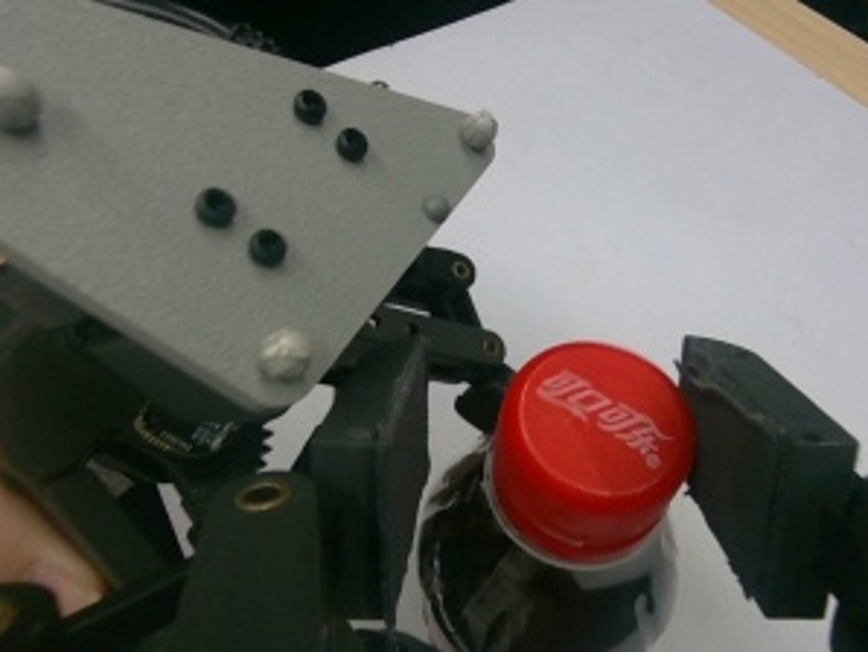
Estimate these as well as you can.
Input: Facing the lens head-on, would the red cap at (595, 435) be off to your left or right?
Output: left
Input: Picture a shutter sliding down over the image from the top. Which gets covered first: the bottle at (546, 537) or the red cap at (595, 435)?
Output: the red cap
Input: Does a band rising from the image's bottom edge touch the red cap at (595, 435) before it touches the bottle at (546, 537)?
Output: no
